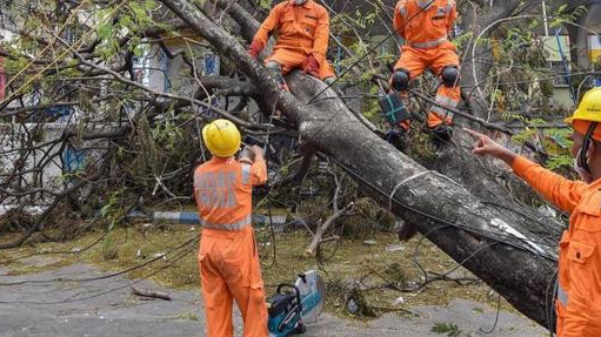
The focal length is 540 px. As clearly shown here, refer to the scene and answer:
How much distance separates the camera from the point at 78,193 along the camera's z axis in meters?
8.44

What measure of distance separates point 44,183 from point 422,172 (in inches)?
277

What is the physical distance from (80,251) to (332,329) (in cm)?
427

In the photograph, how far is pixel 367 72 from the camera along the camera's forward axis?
537 centimetres

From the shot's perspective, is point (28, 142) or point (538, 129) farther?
point (28, 142)

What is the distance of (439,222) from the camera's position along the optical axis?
9.77ft

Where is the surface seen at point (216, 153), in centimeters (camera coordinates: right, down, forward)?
(-55, -10, 354)

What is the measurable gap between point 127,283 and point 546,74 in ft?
17.7

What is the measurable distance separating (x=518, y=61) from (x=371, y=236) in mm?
2938

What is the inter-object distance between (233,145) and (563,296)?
2.22 m

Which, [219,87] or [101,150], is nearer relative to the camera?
[219,87]

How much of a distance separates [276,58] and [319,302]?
222 cm

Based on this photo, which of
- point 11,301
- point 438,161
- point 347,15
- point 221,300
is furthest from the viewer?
point 347,15

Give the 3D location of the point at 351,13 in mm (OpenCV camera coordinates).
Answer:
(825, -2530, 8754)

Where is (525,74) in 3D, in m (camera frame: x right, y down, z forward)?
(2.58, -1.08, 6.17)

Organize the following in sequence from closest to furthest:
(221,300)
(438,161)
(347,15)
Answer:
(221,300) < (438,161) < (347,15)

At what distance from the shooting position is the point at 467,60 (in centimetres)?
534

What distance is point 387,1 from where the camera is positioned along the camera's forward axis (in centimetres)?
1171

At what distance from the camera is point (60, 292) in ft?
18.4

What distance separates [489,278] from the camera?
9.16 ft

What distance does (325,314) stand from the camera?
4803 mm

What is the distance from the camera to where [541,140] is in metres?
4.28

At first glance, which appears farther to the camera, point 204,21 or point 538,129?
point 204,21
